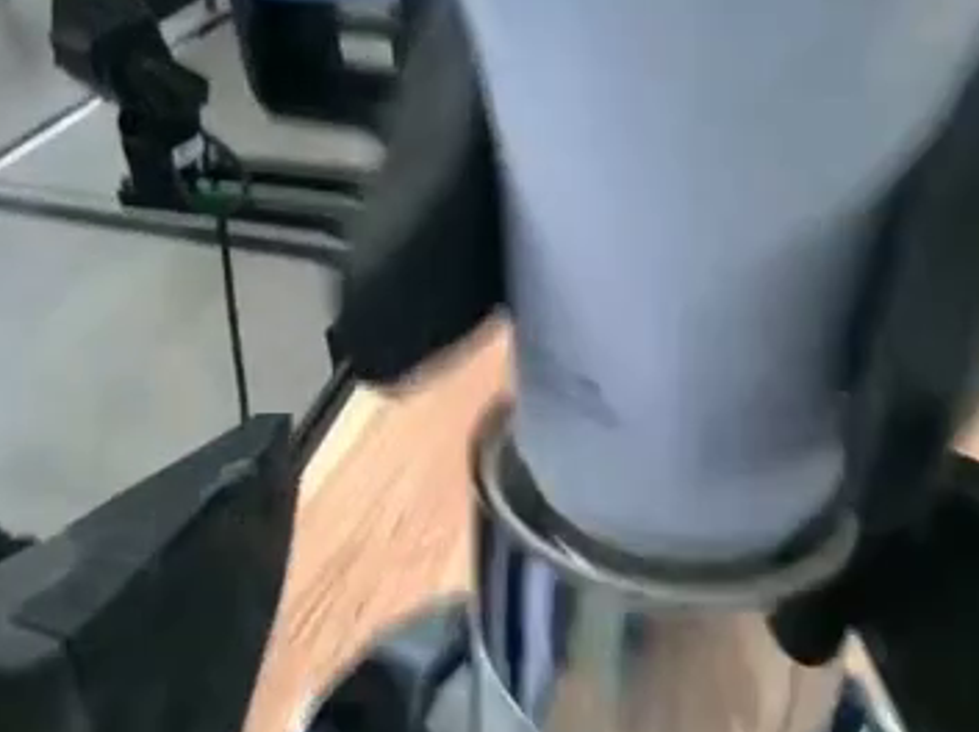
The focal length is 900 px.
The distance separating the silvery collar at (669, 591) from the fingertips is 3.0 cm.
